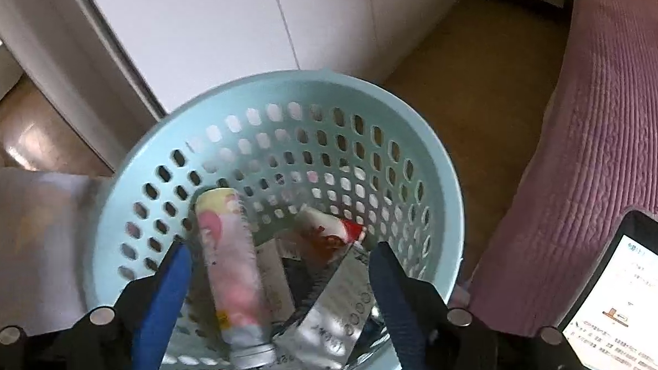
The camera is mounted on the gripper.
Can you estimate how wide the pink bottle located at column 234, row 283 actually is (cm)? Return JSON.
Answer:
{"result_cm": 4.7}
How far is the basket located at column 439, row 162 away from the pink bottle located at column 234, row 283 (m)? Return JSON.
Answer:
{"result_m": 0.192}
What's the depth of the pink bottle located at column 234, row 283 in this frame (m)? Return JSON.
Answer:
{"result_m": 0.279}
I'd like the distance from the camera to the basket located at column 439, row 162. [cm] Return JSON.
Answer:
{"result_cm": 19.3}
